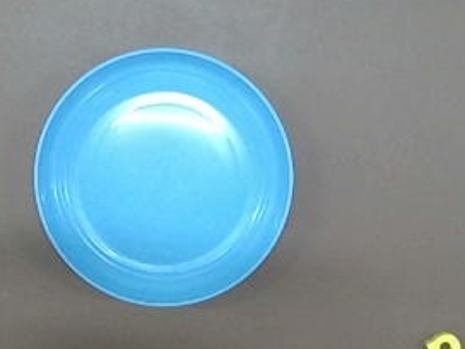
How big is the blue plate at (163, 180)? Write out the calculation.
True span ≈ 20.0 cm
Edge pixels: (33, 177), (294, 177)
Apparent span = 294 - 33 = 261 px
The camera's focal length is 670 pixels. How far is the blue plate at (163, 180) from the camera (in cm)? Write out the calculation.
Distance from the camera = focal length · true span / apparent span = 670 · 20.0 / 261 = 51.3 cm
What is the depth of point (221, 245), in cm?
53.4
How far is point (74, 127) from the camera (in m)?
0.513
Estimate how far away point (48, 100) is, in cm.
51.8
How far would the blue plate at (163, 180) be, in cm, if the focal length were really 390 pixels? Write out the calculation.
Distance from the camera = focal length · true span / apparent span = 390 · 20.0 / 261 = 29.9 cm
